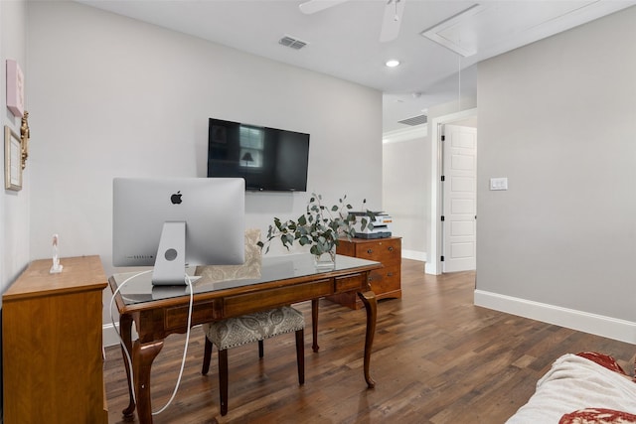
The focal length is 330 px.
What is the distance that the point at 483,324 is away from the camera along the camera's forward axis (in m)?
3.05

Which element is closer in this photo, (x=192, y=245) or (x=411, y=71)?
(x=192, y=245)

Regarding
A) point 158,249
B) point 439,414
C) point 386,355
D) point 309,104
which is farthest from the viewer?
point 309,104

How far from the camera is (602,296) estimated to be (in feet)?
9.19

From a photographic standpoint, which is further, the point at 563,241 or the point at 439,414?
the point at 563,241

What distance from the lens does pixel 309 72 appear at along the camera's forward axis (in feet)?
12.6

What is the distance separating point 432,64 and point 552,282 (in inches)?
101

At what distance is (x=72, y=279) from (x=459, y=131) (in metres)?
5.28

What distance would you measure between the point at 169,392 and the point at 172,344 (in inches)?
29.8

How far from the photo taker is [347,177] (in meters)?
4.22

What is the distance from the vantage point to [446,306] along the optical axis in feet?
11.7

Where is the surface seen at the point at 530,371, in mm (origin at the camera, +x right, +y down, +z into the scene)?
(1416, 1068, 2174)

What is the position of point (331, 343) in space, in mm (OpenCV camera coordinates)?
(109, 1068, 2652)

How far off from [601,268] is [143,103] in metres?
4.19

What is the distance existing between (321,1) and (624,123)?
2.67 metres

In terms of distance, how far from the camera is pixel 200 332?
2938 mm

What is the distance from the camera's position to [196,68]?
3.06 meters

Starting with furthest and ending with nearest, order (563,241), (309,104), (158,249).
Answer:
1. (309,104)
2. (563,241)
3. (158,249)

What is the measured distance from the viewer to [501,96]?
136 inches

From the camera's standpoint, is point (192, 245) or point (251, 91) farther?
point (251, 91)

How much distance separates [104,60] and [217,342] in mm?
2424

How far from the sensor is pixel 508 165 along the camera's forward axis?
134 inches

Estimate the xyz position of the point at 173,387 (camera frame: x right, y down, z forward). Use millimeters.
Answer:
(-885, 1076, 1993)
